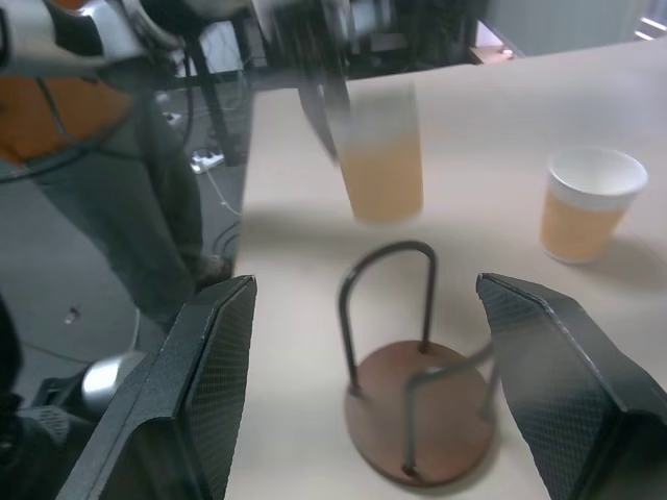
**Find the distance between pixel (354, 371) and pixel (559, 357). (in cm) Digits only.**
22.3

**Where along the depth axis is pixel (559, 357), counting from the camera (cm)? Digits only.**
7.1

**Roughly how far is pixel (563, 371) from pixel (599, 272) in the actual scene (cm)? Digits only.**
34.3

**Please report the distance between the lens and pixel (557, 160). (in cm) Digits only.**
35.2

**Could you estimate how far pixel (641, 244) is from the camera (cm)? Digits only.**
36.8

